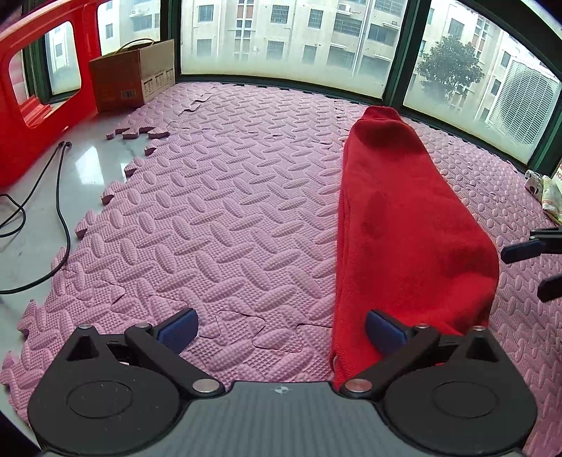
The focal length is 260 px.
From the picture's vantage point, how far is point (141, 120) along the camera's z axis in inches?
15.26

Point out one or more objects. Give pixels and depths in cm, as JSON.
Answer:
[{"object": "long-folded red garment", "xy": [404, 218], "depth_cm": 23.1}]

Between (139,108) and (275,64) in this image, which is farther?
(275,64)

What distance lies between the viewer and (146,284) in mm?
184

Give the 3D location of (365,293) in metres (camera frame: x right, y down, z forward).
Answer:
(0.056, 0.031, 0.171)

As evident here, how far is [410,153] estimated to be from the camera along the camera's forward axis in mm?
312

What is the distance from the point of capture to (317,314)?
0.19m

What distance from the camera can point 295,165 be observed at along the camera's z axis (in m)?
0.32

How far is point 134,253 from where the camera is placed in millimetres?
201

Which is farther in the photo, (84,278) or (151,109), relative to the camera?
(151,109)

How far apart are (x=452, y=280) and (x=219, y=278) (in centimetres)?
19.0

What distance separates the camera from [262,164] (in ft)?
1.02

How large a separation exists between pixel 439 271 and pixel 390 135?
0.725 feet

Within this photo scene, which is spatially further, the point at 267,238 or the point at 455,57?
the point at 455,57

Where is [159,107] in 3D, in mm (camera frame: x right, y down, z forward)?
(-245, -280, 426)

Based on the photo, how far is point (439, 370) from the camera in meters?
0.06

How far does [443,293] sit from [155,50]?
0.67 meters

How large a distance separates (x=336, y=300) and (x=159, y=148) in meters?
0.31
